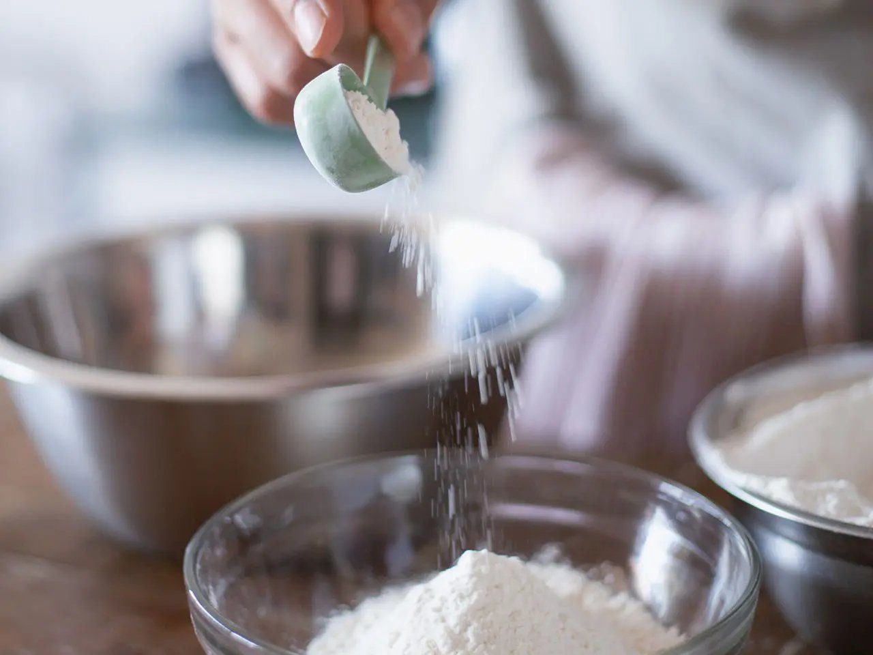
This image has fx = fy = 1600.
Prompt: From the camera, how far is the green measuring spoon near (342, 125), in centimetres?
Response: I'd say 51.5 cm.

